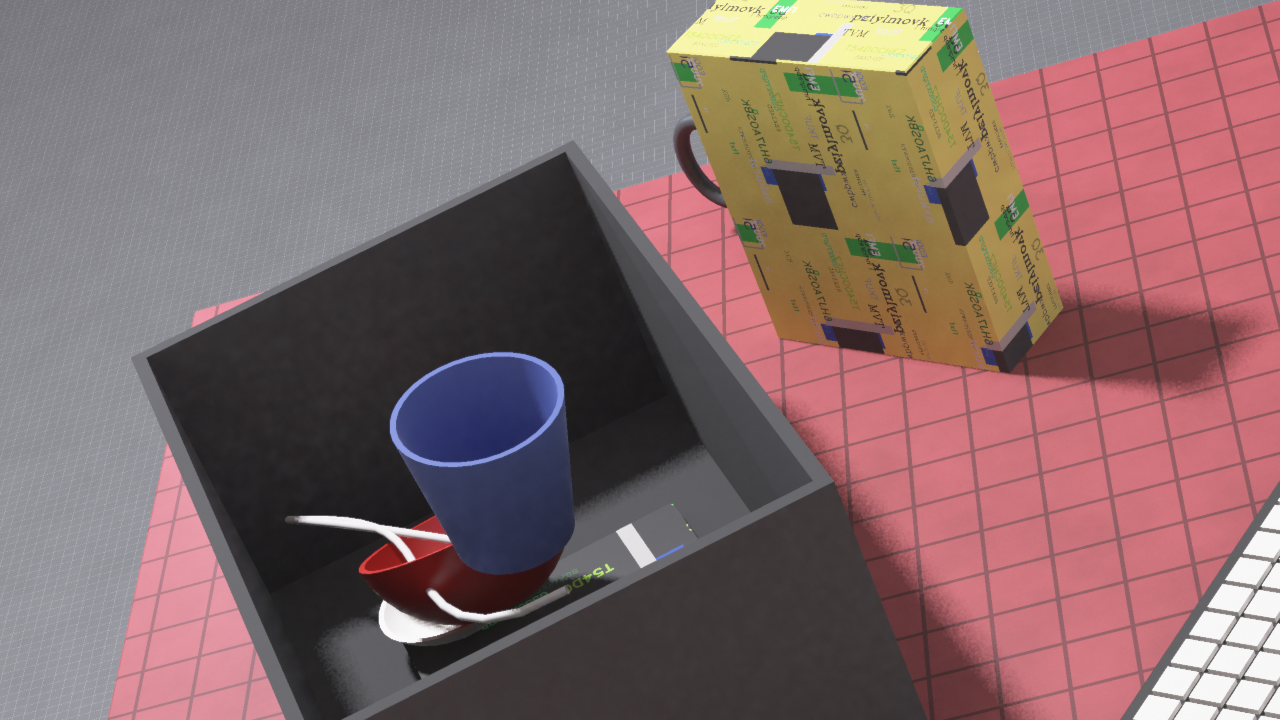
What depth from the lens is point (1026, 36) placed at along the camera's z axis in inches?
134.29

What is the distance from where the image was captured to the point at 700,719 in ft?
4.988

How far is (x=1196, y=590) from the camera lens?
5.282ft

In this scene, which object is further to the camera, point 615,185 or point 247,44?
point 247,44

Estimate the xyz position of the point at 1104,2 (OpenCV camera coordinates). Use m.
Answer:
(0.467, -0.360, 3.413)

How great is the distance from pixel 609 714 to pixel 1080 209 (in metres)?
0.532

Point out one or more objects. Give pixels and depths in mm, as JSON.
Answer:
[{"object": "cup", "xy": [506, 489], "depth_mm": 1575}]

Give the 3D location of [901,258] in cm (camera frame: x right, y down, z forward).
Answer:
(13.8, -5.4, 178.9)

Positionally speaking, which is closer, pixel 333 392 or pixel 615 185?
pixel 333 392

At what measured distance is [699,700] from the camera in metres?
1.515

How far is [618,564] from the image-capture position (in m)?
1.758

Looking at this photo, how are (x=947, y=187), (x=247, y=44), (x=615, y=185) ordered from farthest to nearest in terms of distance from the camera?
(x=247, y=44) → (x=615, y=185) → (x=947, y=187)

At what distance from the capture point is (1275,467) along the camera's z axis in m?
1.663

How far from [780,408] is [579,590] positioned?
0.169 metres

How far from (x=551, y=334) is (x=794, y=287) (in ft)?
0.447

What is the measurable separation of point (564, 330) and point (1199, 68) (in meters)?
0.418

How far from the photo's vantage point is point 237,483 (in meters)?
1.823

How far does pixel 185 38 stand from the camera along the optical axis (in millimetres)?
4065
